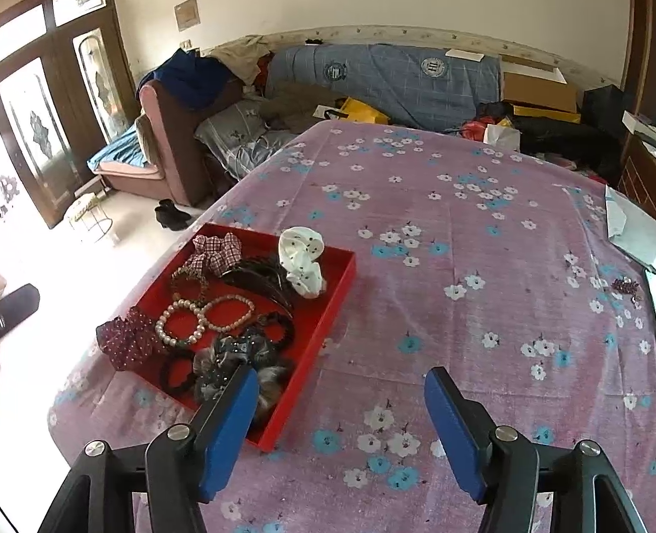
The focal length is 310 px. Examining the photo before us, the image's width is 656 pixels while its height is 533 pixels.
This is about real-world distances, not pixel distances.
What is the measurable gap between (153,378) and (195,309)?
0.100 m

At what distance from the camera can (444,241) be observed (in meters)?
0.409

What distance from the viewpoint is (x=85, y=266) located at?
174.4cm

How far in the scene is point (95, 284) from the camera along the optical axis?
1.597 m

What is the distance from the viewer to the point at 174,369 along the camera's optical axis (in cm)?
30.3

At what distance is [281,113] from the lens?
5.470ft

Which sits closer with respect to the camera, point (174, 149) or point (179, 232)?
point (174, 149)

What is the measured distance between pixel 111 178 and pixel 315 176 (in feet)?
8.900

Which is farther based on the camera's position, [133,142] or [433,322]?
[133,142]

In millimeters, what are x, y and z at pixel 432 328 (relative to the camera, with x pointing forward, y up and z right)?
(317, -67, 113)

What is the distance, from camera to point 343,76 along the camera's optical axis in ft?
5.053

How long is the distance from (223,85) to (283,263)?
1.829 metres

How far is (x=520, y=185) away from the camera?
1.639 feet

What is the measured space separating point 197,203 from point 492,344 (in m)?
2.035

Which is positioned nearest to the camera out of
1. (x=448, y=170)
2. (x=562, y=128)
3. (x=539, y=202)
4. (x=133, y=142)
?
(x=539, y=202)

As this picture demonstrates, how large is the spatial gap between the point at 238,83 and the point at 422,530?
7.245 feet

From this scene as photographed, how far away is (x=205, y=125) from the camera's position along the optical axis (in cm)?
159.0

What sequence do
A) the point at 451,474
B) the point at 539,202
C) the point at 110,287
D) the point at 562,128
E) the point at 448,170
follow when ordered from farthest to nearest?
1. the point at 110,287
2. the point at 562,128
3. the point at 448,170
4. the point at 539,202
5. the point at 451,474

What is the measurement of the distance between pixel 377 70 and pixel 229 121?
0.882 m

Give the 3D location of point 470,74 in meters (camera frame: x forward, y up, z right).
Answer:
(1.221, 0.986, 0.699)

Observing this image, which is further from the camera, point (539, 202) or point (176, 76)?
point (176, 76)

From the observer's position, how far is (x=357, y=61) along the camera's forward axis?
148.0 centimetres

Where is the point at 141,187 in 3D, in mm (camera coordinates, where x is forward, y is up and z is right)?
(2092, 655, -1487)
